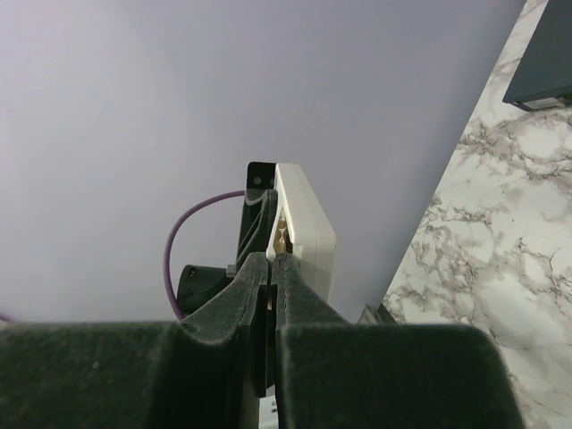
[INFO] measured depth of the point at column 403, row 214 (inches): 28.7
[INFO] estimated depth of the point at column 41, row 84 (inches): 24.3
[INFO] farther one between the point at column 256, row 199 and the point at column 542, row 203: point at column 542, row 203
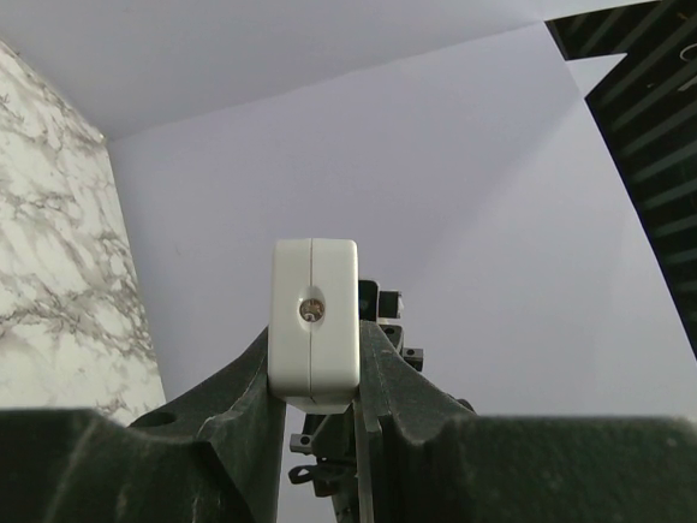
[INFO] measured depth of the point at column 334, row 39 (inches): 33.6
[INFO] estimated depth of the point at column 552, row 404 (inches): 32.5
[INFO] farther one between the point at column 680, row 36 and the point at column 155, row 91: point at column 680, row 36
